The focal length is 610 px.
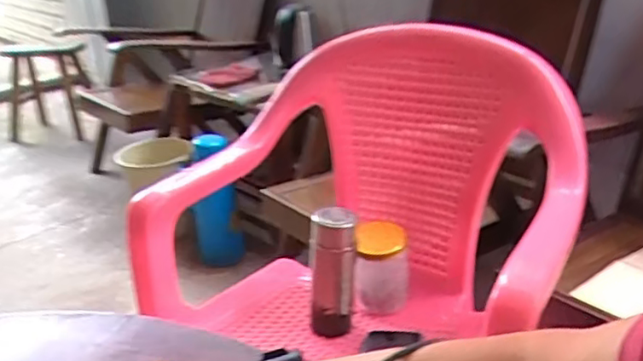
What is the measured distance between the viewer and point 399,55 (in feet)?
2.792

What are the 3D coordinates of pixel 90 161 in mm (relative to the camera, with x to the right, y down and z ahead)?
(-834, -69, 2215)

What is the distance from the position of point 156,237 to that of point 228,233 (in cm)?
86.2

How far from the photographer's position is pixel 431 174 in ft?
2.980

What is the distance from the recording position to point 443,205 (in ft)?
2.974

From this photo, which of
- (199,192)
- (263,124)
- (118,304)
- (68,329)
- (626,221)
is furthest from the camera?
(118,304)

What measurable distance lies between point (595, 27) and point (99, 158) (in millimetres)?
1702

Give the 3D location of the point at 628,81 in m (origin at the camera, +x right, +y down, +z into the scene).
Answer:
(0.633, -0.205, 1.266)

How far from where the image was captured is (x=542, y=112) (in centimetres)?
83.9

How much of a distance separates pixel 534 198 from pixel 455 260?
45.1cm

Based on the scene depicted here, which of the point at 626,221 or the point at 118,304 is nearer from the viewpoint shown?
the point at 626,221

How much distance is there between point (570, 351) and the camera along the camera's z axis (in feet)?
1.125

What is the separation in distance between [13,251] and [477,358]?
1.547 meters

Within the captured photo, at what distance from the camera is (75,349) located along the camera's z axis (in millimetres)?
582

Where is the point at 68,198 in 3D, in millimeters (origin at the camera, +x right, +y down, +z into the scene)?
(-785, 57, 1904)

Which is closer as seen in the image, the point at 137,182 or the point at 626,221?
the point at 626,221

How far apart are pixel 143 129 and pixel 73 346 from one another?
1287 mm

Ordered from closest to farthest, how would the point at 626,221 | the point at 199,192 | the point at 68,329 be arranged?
the point at 68,329 → the point at 199,192 → the point at 626,221

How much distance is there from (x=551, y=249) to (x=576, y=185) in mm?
133

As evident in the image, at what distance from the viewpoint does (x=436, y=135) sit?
2.943 ft

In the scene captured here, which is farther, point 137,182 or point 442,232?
point 137,182

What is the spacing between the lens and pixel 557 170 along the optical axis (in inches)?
30.07

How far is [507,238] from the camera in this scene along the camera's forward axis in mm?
1210
